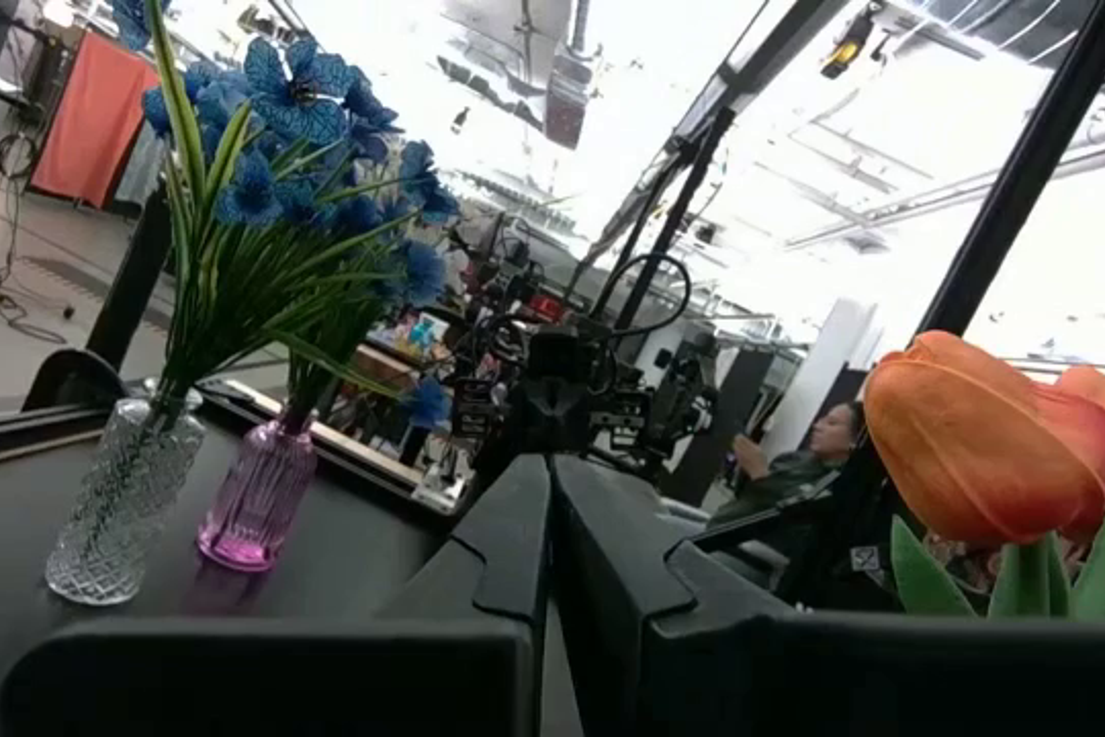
**Question:** Once the picture is rotated 180 degrees, which would have the smaller top-origin y pixel value, the blossom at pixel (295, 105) or the vase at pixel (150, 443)?
**Answer:** the vase

**Question:** With col = int(2 * x / width), which index would the blossom get, column 0 or column 1?
**Answer:** column 0

**Question:** Taking image rows numbered from the top, is the row of the blossom minus the row of the vase negative or positive?
**Answer:** negative

